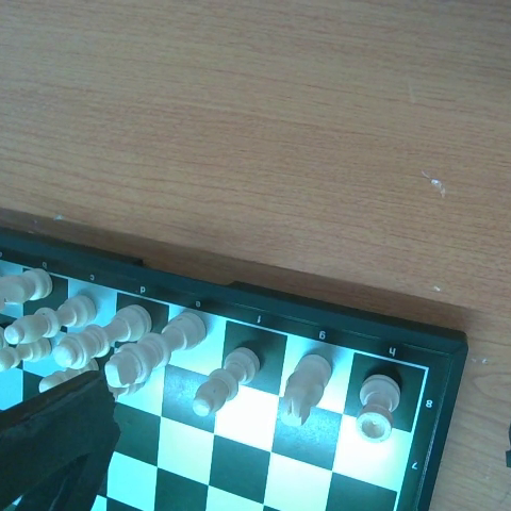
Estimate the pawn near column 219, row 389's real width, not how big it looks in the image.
Looks like 1.4 centimetres.
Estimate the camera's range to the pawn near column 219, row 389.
About 16.9 centimetres from the camera.
